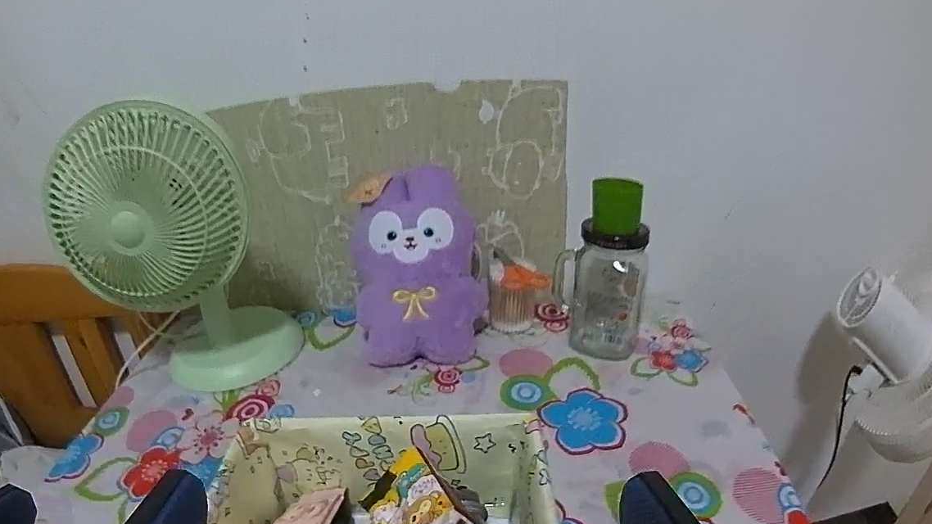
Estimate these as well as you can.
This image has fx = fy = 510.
Q: If a vertical line is drawn on the image halfway between the green desk fan and the green lid, is the green lid to its left or right?
A: Right.
Q: Sliding the green lid straight sideways in the image until it meets the purple plush rabbit, which direction would it travel: left or right?
A: Left.
Q: If an object sitting exactly at the photo's centre swapped places with the green desk fan, which way would the green desk fan move, left or right?
A: Right.
